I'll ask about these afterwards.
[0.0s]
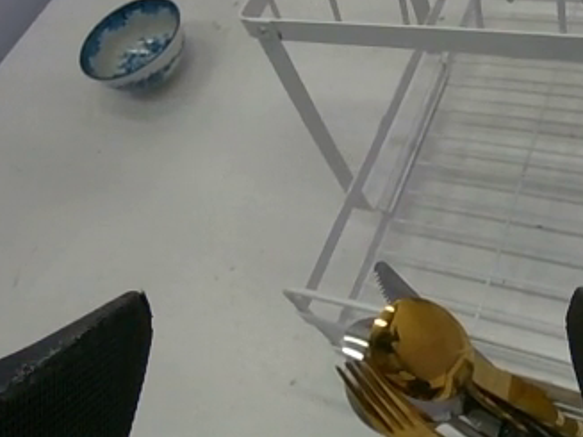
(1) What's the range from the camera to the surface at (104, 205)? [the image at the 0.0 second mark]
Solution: 70.0 cm.
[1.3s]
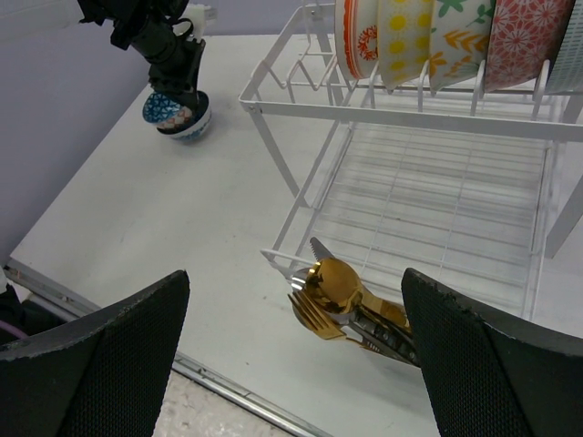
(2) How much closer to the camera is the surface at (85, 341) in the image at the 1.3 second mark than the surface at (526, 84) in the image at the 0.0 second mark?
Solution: 50.2 cm.
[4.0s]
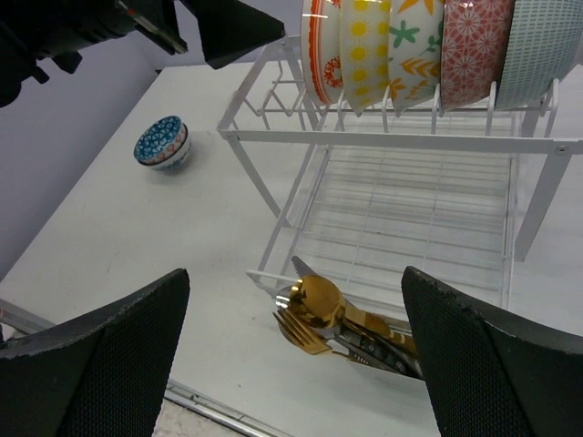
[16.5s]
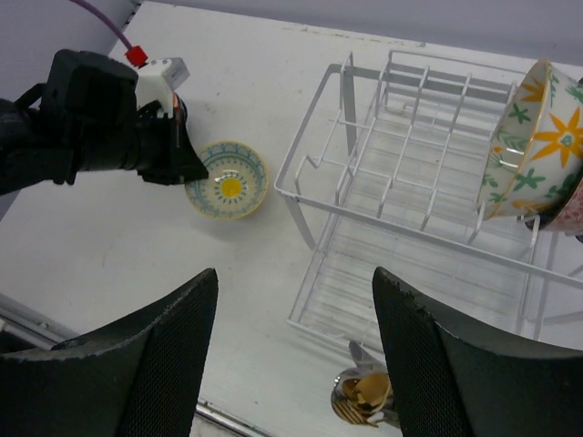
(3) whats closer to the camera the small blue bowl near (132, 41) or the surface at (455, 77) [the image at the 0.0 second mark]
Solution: The surface at (455, 77).
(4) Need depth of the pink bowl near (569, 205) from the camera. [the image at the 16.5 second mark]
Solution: 21.9 cm.
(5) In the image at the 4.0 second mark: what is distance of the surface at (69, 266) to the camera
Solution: 68.3 cm.
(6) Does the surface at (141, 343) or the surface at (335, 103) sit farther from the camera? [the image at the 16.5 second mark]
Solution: The surface at (335, 103).
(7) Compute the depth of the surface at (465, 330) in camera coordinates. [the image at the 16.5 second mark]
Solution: 8.0 cm.
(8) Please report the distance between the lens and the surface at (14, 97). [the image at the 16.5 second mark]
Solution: 69.3 cm.
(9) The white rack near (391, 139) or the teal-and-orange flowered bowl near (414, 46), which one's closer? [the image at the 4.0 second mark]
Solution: The teal-and-orange flowered bowl.
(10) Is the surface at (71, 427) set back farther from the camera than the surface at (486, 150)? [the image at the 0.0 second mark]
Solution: Nope.
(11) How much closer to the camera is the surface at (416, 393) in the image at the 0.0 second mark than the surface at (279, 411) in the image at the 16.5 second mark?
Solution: 18.9 cm.
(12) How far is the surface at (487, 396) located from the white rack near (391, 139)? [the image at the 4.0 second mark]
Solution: 23.0 cm.
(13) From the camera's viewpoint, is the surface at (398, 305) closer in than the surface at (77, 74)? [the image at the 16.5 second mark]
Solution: Yep.
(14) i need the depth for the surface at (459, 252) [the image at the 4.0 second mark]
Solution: 46.6 cm.
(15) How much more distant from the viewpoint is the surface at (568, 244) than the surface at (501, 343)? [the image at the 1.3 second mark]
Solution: 34.3 cm.
